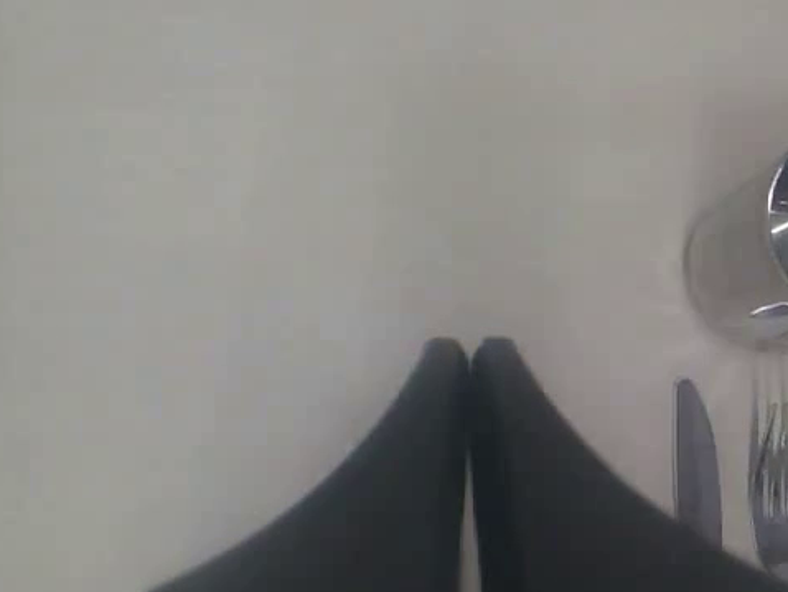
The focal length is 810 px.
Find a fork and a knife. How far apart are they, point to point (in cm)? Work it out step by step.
Fork: at (783, 452), depth ~ 31.4 cm
Knife: at (696, 472), depth ~ 31.0 cm
Offset across the image ~ 3.5 cm
Depth offset = 31.4 - 31.0 = 0.4 cm
Distance = sqrt(offset across the image**2 + depth offset**2) = sqrt(3.5**2 + 0.4**2) = 3.5 cm
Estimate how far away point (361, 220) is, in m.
0.327
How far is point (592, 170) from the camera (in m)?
0.342
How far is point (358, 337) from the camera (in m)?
0.313
